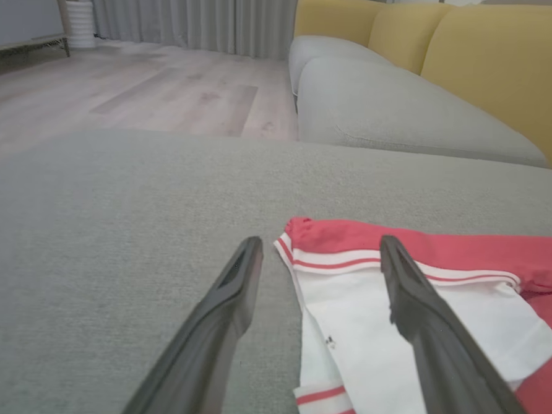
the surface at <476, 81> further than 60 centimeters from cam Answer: yes
